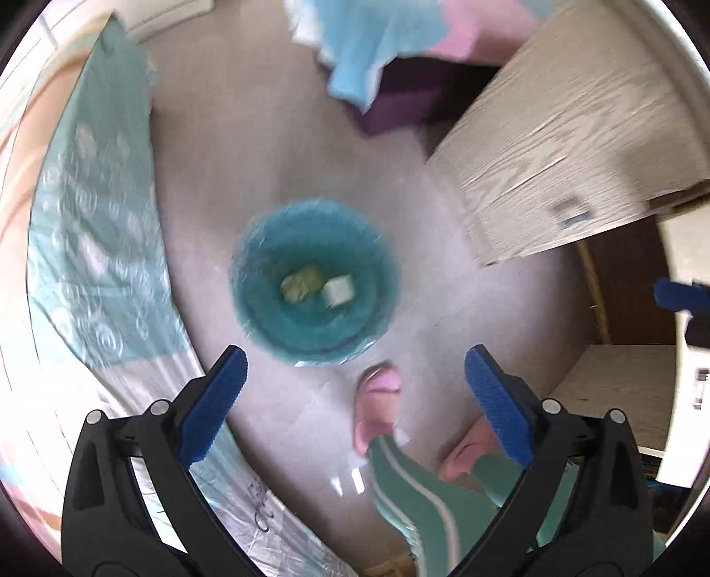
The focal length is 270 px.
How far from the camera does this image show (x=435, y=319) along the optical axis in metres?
0.688

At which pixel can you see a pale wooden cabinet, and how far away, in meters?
(573, 156), 0.307 meters

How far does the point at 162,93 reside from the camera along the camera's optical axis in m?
0.632

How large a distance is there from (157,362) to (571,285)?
1.220 m

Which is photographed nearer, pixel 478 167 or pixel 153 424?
pixel 153 424

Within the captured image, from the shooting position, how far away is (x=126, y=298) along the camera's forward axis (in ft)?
1.016

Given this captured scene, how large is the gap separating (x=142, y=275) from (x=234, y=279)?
0.210m

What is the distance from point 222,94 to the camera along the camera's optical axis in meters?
0.669

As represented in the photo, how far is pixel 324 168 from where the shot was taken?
690mm

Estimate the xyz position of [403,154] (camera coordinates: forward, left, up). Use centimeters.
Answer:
(73.5, -13.9, 36.4)

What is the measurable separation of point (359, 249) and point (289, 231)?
0.122 meters

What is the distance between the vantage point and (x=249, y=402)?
585 mm

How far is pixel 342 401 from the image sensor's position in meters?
0.625

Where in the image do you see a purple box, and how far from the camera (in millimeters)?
[400,98], 543 millimeters

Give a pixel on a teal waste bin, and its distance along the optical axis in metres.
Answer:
(313, 280), 0.611 metres

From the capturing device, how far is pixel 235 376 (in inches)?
3.73

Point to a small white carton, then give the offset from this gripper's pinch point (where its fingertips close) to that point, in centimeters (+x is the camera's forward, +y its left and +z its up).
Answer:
(338, 291), offset (41.0, 3.4, 1.0)

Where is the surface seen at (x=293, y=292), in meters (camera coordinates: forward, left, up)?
(0.607, 0.140, -0.030)

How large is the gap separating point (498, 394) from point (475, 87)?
0.797 m

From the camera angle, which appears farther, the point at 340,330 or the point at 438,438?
the point at 438,438

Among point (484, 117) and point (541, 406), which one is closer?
point (541, 406)
